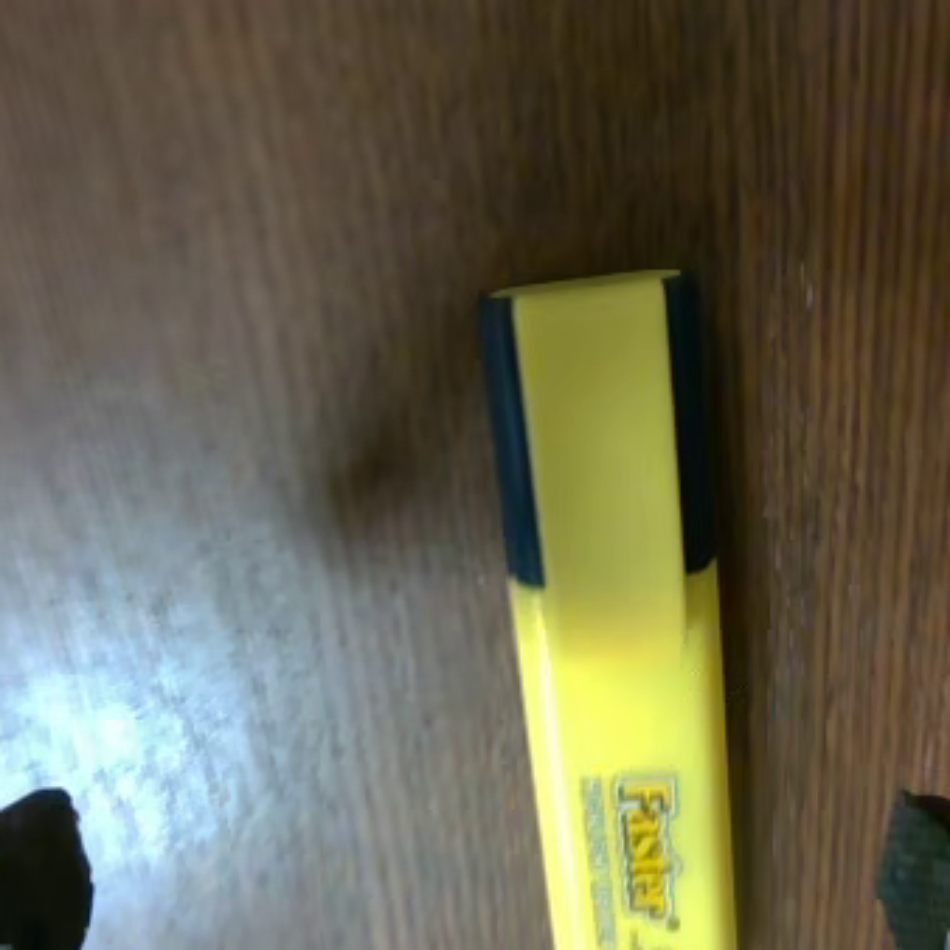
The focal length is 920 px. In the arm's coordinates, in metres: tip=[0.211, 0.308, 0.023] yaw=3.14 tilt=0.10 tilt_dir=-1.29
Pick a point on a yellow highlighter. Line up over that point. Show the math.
Yellow highlighter: at (619, 675)
Spot straight below the gripper: (499, 669)
Offset right in the picture: about 0.015 m
Offset up in the picture: about 0.008 m
Picture right, in the arm's axes = (cos(yaw), sin(yaw)) = (cos(3.14), sin(3.14)) = (-1.000, 0.002)
Picture up, in the arm's axes = (-sin(yaw), cos(yaw)) = (-0.002, -1.000)
Move = offset right * picture right + offset up * picture up = 0.015 * (-1.000, 0.002) + 0.008 * (-0.002, -1.000) = (-0.015, -0.008) m
Target = tip + move = (0.211, 0.308) + (-0.015, -0.008) = (0.196, 0.300) m
Length of the move = sqrt((-0.015)^2 + (-0.008)^2) = 0.017 m
Lined up to begin with (within 0.02 m)? 0.017 < 0.02, so yes
